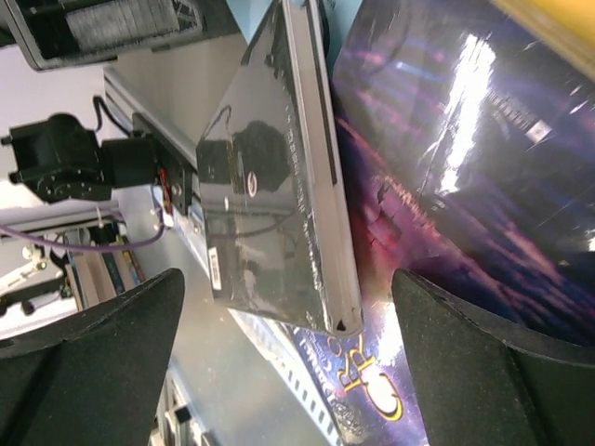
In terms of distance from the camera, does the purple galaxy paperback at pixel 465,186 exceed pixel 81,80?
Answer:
nope
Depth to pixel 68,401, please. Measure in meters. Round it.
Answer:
0.07 meters
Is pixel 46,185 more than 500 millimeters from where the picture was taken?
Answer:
nope
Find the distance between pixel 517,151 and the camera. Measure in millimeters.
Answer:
103 millimeters
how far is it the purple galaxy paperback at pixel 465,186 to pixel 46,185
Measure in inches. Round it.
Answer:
16 inches
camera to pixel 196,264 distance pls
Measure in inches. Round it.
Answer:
18 inches
